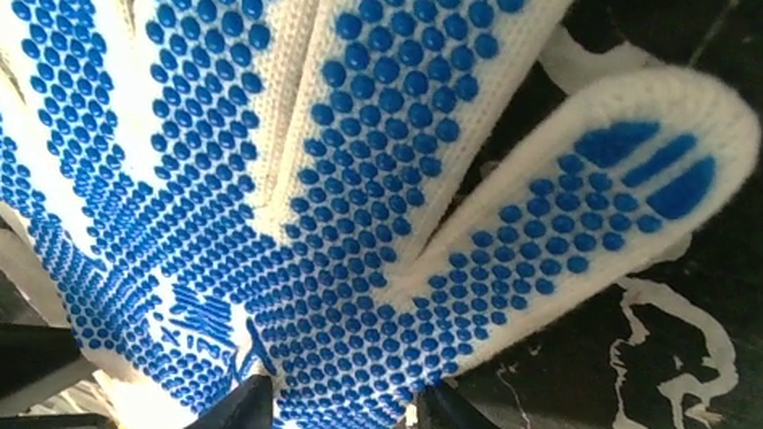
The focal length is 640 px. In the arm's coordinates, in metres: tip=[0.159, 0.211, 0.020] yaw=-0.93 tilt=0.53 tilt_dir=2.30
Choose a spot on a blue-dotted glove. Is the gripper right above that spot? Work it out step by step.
Blue-dotted glove: at (231, 136)
Spot straight below the gripper: (345, 386)
Error right in the image ≈ -0.021 m
Error up in the image ≈ 0.064 m
Image right, in the arm's axes = (cos(yaw), sin(yaw)) = (cos(-0.93), sin(-0.93)) = (0.598, -0.802)
Image up, in the arm's axes = (-sin(yaw), cos(yaw)) = (0.802, 0.598)
Move = error right × image right + error up × image up = -0.021 × (0.598, -0.802) + 0.064 × (0.802, 0.598) = (0.039, 0.055) m
Goal = tip + move = (0.159, 0.211) + (0.039, 0.055) = (0.198, 0.266) m
Distance to move = √(0.039² + 0.055²) = 0.067 m
Lined up (within 0.02 m)? 0.067 ≥ 0.02, so no
